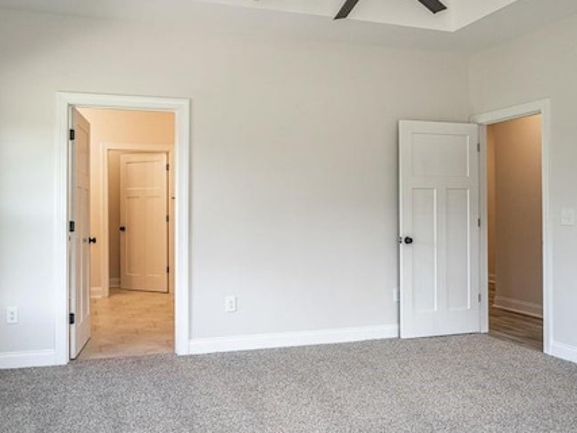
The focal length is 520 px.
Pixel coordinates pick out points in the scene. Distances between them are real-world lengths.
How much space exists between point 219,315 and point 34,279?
4.46 feet

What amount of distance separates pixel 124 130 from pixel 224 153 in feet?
10.5

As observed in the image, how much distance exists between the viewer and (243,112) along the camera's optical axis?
4145 millimetres

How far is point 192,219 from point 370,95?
1.86m

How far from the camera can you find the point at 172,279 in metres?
6.93

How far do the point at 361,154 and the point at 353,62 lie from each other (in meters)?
0.79

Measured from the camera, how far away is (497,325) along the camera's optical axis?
5.06 m

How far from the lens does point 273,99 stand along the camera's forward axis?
422 cm

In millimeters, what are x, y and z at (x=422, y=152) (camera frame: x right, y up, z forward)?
(1152, 556, 4506)

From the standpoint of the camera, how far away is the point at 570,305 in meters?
3.86

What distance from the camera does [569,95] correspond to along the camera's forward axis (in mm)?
3811

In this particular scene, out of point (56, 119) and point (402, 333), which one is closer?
point (56, 119)

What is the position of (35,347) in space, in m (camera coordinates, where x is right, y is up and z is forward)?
(-1.78, -0.92, 3.72)

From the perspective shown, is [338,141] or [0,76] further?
[338,141]

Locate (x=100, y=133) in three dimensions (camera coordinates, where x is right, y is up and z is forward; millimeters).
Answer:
(-2420, 1073, 6690)

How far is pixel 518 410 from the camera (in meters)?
2.91

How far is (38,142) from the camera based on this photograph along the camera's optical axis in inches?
145

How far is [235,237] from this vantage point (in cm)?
414

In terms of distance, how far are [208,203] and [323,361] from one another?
146cm

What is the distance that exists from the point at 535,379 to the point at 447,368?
55cm

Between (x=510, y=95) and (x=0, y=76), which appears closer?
(x=0, y=76)
